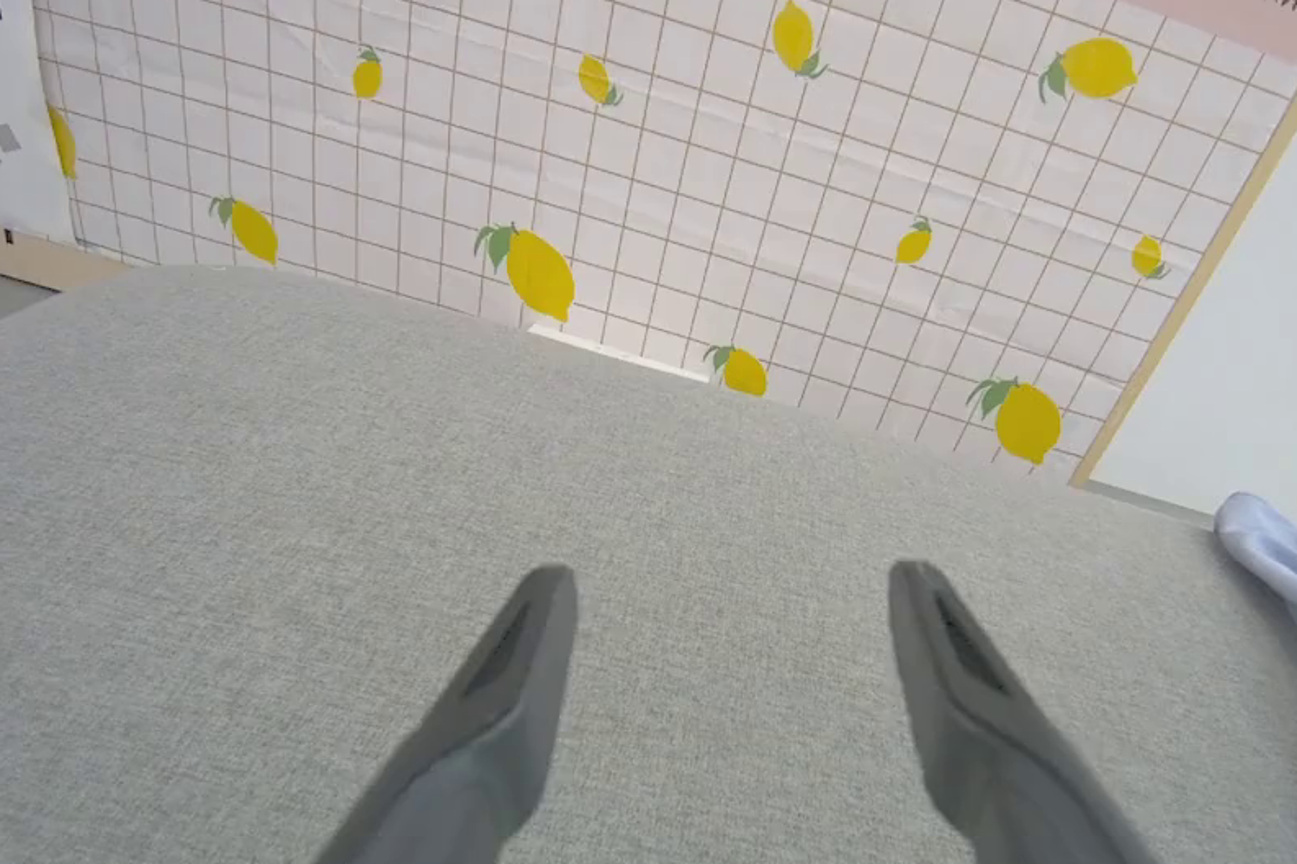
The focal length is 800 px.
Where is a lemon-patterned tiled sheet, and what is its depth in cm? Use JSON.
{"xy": [852, 187], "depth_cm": 82.7}
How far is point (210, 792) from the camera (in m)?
0.18
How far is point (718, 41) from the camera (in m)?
0.77
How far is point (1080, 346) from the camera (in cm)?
88.6
